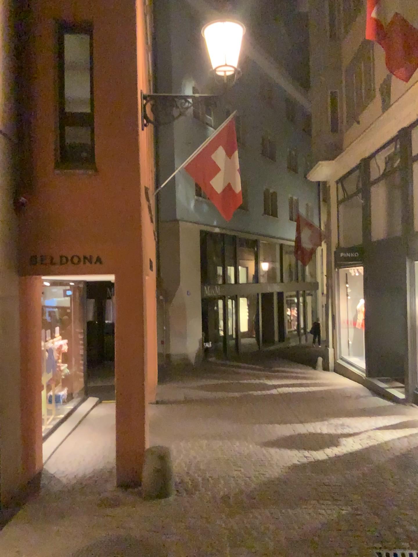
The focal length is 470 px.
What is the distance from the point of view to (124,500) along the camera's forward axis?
163 inches

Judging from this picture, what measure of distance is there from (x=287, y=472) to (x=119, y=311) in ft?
7.90

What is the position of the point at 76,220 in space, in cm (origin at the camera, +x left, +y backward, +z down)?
(133, -468, -53)

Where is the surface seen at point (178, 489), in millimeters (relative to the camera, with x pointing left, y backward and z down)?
(281, -4410, 2061)

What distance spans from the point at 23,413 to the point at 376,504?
3.34m

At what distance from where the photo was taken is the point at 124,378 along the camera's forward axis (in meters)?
4.63

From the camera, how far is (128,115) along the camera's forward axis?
4.76m

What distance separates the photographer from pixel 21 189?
4.60 m

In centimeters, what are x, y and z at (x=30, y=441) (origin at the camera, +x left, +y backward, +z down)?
(170, -445, 162)

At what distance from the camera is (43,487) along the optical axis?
172 inches

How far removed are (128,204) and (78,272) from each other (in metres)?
0.85

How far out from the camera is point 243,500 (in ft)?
13.7

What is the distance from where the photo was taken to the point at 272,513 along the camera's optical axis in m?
3.91

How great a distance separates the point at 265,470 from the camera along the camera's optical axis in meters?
4.89

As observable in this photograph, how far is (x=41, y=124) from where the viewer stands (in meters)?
4.65

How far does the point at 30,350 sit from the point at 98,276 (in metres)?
0.97

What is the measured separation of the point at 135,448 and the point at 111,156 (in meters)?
2.91
